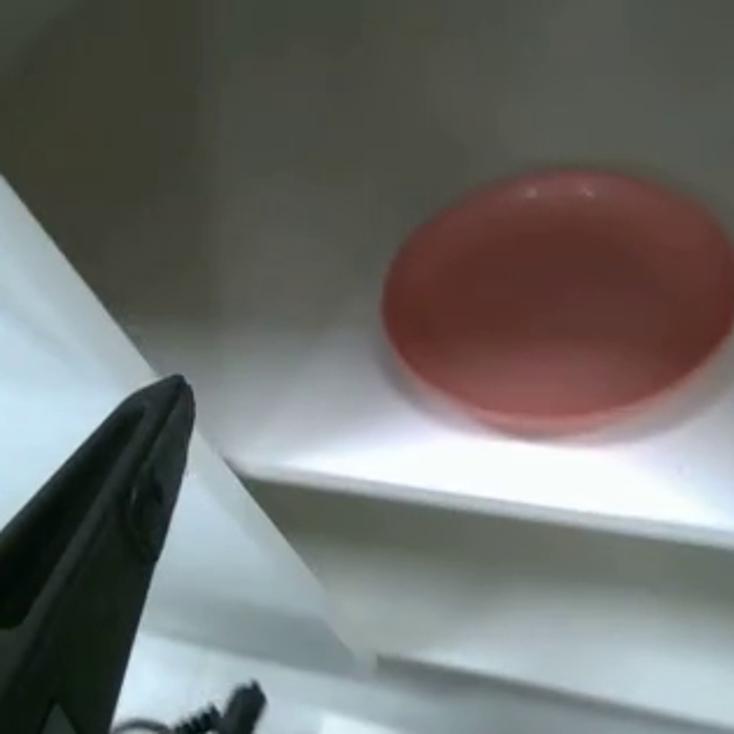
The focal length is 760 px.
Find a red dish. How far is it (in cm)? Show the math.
Location: (560, 301)
Opposite edges: (411, 373), (713, 222)
Span in the image = sqrt((713 - 411)^2 + (373 - 222)^2) = 338 px
Real span ≈ 15.5 cm
Depth = focal length * real span / span in the image = 760 * 15.5 / 338 = 34.9 cm
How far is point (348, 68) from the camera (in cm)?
48.8
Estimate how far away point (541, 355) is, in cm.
34.2
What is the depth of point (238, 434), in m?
0.371
